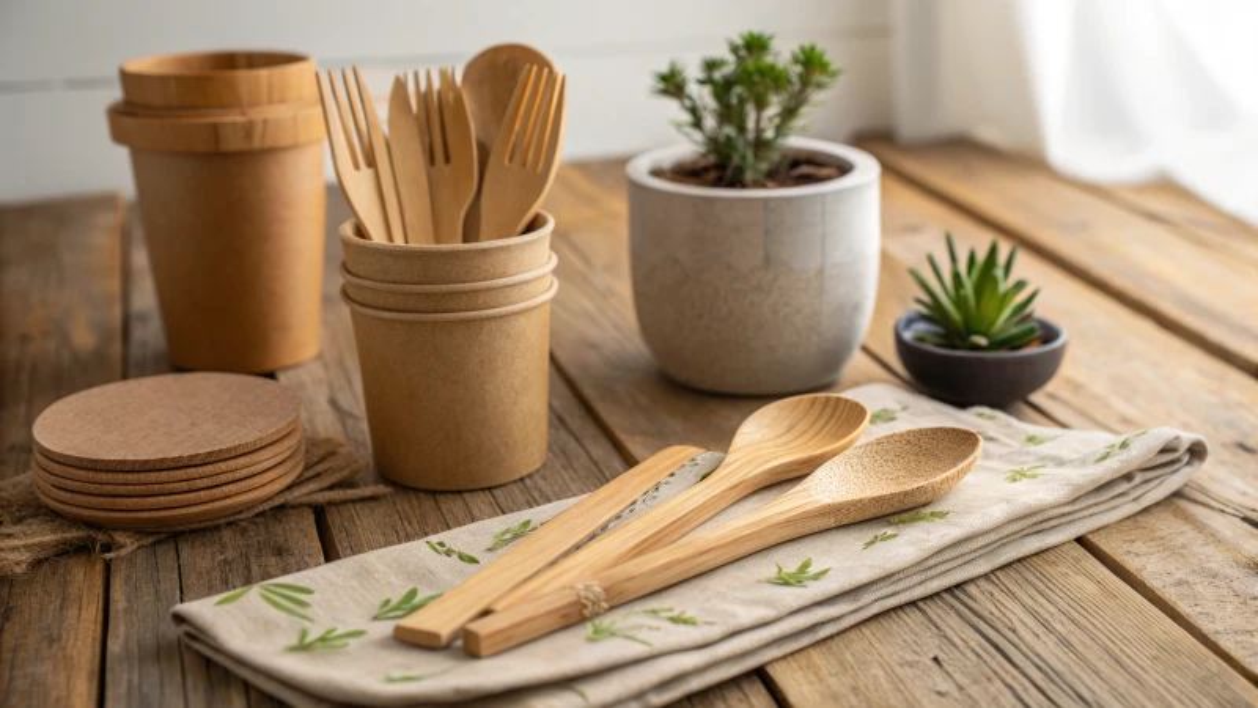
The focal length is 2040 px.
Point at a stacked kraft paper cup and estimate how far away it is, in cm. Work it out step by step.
Location: (230, 202)
Opposite edges: (208, 54), (255, 372)
Size in the image = sqrt((255 - 208)^2 + (372 - 54)^2) = 321 px
Physical size: about 13.6 cm
Depth = focal length * physical size / size in the image = 2040 * 13.6 / 321 = 86.4 cm
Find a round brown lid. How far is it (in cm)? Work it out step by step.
Location: (167, 420)
Opposite edges: (32, 436), (299, 408)
Size in the image = sqrt((299 - 32)^2 + (436 - 408)^2) = 268 px
Physical size: about 9.9 cm
Depth = focal length * physical size / size in the image = 2040 * 9.9 / 268 = 75.4 cm
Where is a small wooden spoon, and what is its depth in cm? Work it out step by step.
Location: (750, 532)
Opposite edges: (463, 645), (982, 442)
Size in the image = sqrt((982 - 463)^2 + (645 - 442)^2) = 557 px
Physical size: about 19.0 cm
Depth = focal length * physical size / size in the image = 2040 * 19.0 / 557 = 69.6 cm
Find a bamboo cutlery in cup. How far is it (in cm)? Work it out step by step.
Location: (447, 277)
Opposite edges: (437, 70), (463, 488)
Size in the image = sqrt((463 - 437)^2 + (488 - 70)^2) = 419 px
Physical size: about 15.7 cm
Depth = focal length * physical size / size in the image = 2040 * 15.7 / 419 = 76.4 cm
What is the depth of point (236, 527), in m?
0.738
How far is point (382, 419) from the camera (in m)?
0.766
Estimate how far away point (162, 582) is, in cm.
70.1
